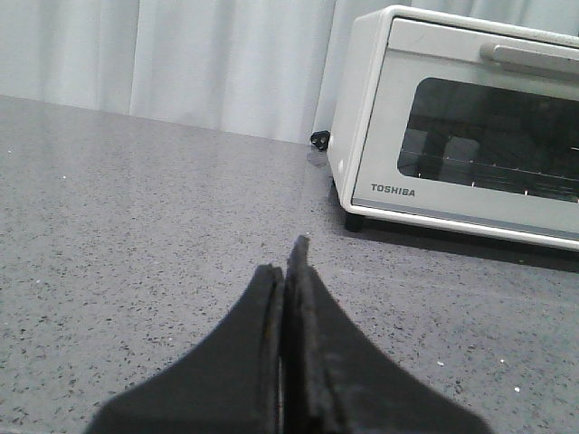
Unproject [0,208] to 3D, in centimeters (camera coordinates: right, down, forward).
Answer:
(-23.8, 0.9, 36.7)

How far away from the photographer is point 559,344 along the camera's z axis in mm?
306

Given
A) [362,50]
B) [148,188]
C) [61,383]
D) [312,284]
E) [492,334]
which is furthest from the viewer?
[148,188]

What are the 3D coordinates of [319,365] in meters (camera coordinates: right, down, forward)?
(0.005, 0.027, 0.072)

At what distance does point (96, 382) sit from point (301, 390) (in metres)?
0.17

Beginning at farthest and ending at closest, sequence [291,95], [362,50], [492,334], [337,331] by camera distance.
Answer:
[291,95], [362,50], [492,334], [337,331]

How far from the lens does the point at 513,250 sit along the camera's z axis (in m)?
0.45

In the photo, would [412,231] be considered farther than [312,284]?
Yes

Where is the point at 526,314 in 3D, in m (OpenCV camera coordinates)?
(0.179, 0.089, 0.338)

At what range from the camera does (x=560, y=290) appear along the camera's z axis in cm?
38.7

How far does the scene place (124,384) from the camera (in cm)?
21.4

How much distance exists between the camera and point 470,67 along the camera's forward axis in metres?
0.36

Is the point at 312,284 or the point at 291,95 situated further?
the point at 291,95

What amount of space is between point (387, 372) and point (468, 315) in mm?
283

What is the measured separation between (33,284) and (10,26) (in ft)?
2.01

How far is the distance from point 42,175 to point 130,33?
13.98 inches

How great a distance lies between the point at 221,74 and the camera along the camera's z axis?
2.433 feet

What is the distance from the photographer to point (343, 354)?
0.07 meters

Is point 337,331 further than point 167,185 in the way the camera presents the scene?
No

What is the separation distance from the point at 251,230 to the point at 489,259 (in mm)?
230

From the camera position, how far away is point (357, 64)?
448 mm

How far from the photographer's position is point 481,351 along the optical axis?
0.28 m

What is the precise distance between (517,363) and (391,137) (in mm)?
198
